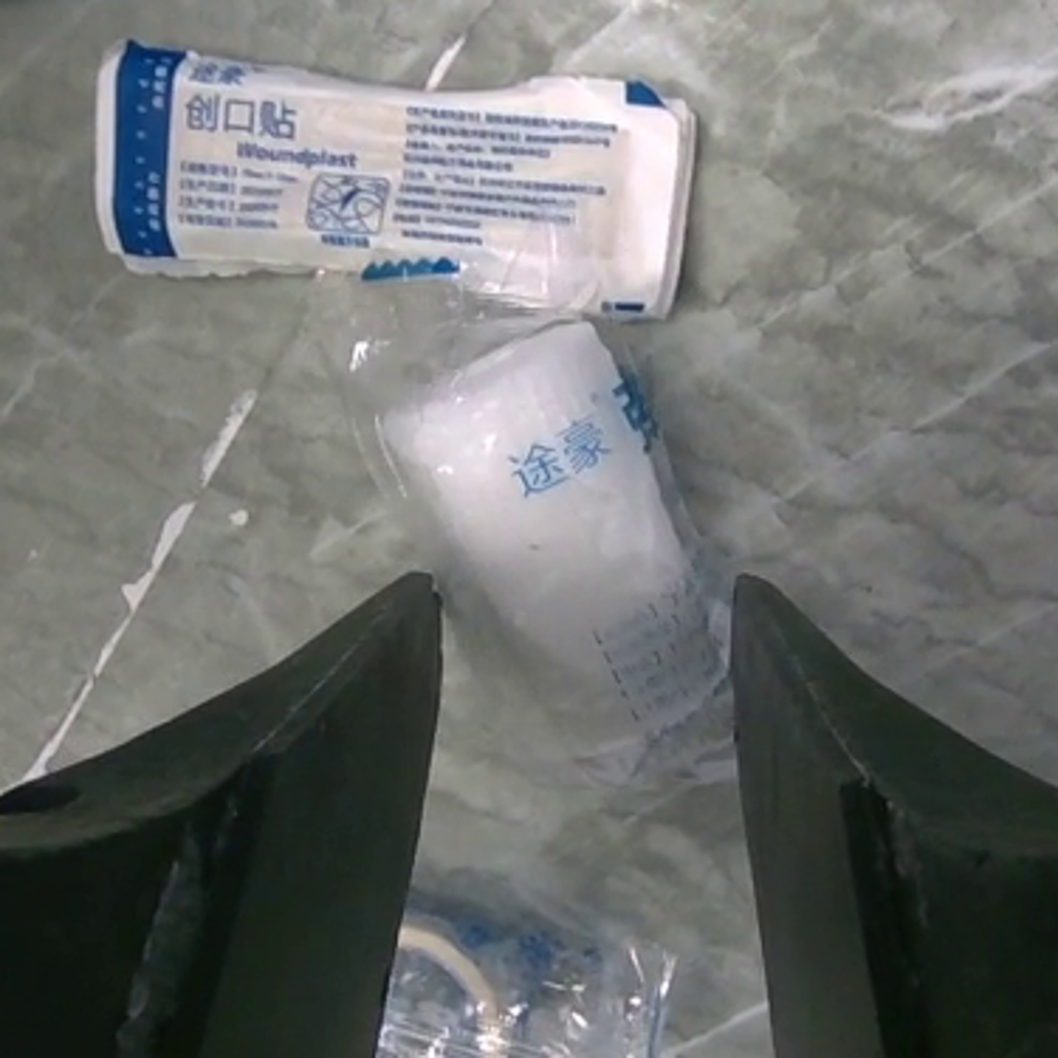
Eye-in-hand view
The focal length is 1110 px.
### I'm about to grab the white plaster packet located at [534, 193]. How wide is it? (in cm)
2.6 cm

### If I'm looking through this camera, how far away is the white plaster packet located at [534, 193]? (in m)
0.151 m

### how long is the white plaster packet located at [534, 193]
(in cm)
8.5 cm

